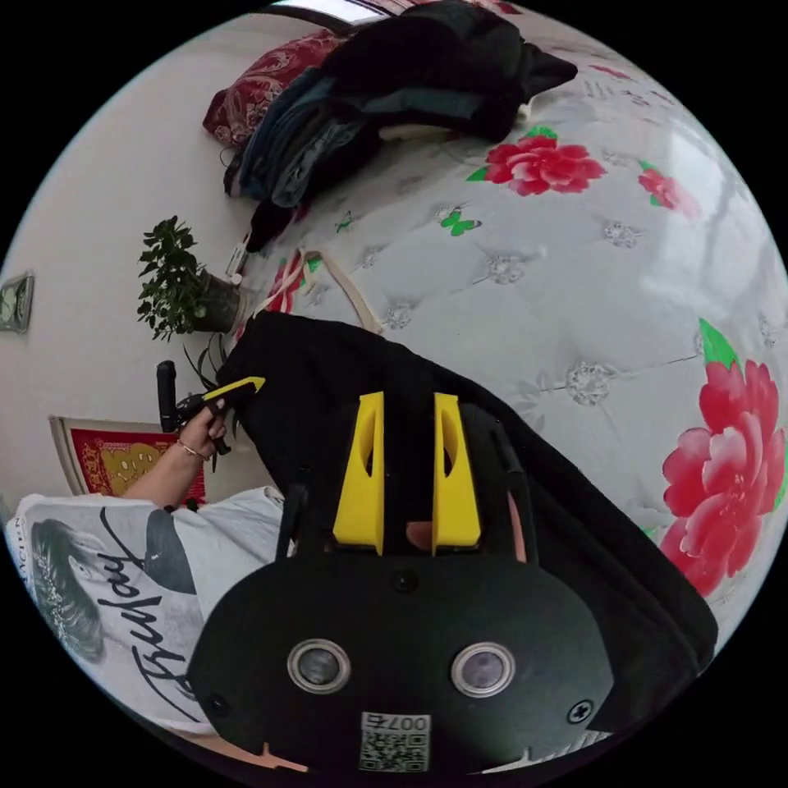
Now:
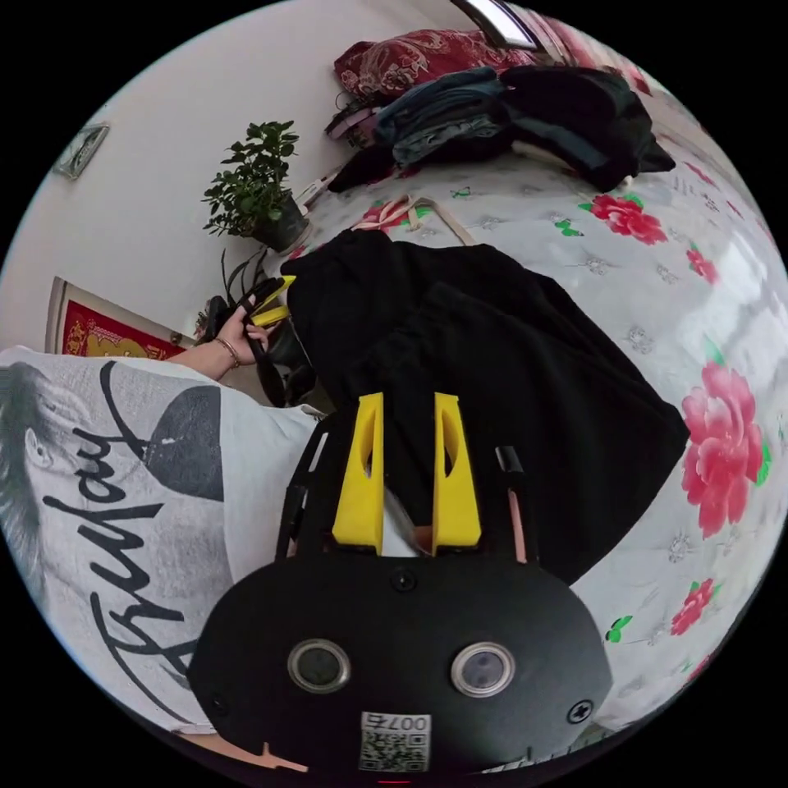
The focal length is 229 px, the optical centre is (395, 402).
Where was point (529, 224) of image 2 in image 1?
[411, 239]
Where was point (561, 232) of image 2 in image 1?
[451, 233]
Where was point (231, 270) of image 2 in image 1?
[196, 358]
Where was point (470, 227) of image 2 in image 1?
[353, 272]
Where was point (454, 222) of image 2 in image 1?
[339, 272]
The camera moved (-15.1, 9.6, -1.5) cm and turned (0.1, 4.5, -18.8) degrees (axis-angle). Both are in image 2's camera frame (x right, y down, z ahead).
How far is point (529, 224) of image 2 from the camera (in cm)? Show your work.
Same point in image 1: (411, 239)
Lens distortion: too large to triangulate
Depth by eye ≈ 27.0 cm
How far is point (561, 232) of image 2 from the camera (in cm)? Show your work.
Same point in image 1: (451, 233)
Lens distortion: too large to triangulate
Depth by eye ≈ 23.9 cm
